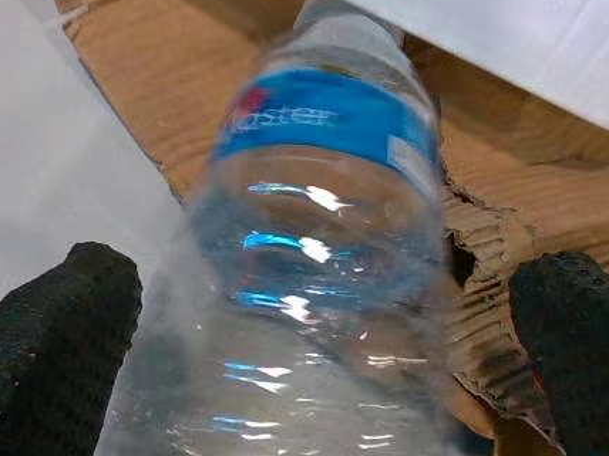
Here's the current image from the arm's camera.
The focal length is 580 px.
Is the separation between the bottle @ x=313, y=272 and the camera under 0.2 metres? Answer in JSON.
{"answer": true}
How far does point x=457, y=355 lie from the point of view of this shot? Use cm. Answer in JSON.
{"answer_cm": 12.3}
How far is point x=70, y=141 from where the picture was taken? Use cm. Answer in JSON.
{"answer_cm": 14.2}
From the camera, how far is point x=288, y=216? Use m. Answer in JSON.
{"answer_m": 0.103}
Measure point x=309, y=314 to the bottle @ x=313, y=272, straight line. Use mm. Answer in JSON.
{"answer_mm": 8}
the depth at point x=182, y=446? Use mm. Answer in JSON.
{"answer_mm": 99}
